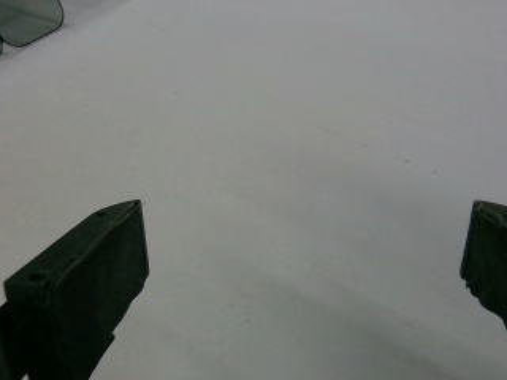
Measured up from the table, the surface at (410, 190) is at 0.0 inches.
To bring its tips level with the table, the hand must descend 1.6 inches.
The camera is 5.2 inches above the table.
